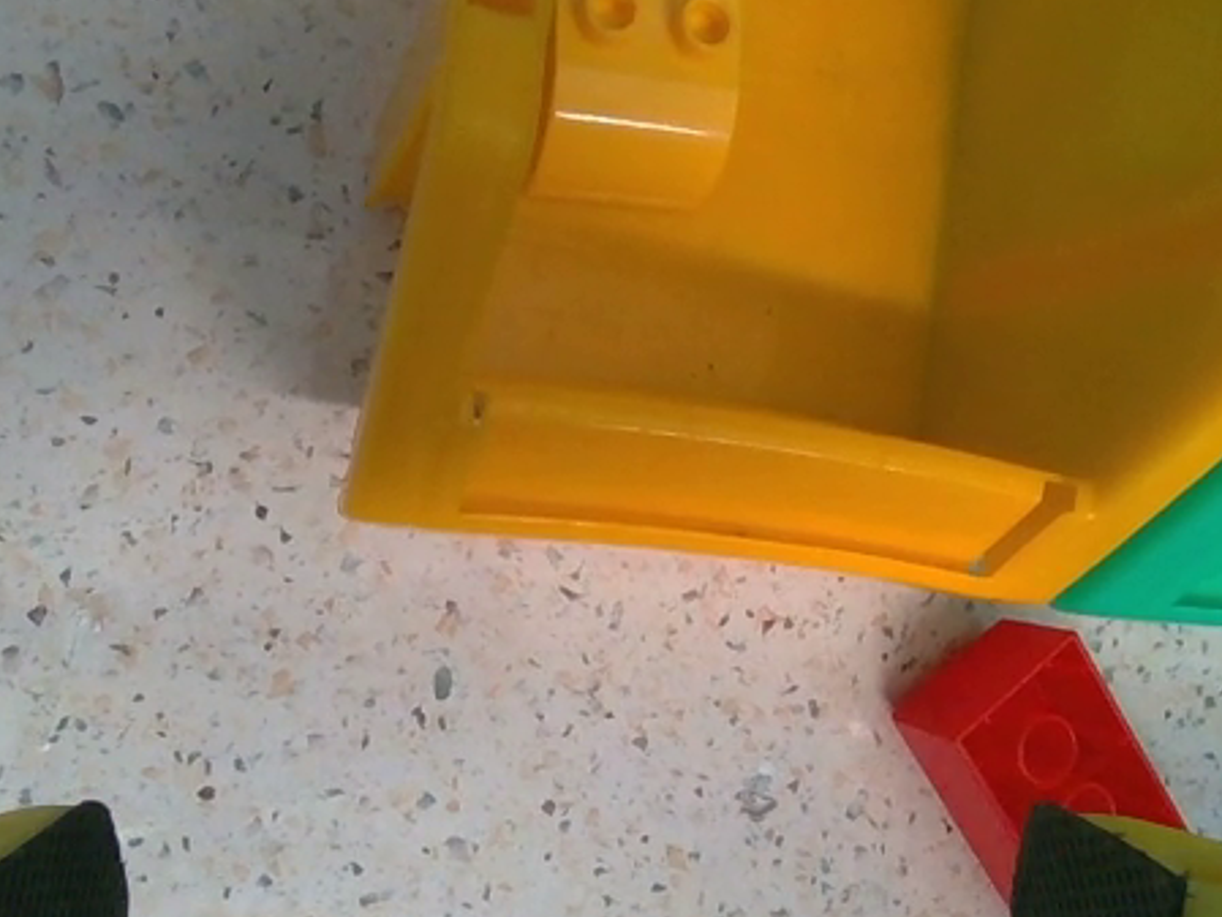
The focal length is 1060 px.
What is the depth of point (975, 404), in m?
0.189
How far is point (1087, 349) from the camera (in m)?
0.167
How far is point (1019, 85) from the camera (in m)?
0.192
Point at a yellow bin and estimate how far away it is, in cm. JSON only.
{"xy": [885, 191], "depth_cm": 20.2}
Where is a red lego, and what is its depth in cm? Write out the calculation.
Location: (1011, 725)
Endpoints: (947, 809), (1118, 709)
Span in the image = √((1118 − 947)² + (809 − 709)²) = 198 px
Actual span ≈ 3.6 cm
Distance from the camera = focal length × actual span / span in the image = 1060 × 3.6 / 198 = 19.3 cm
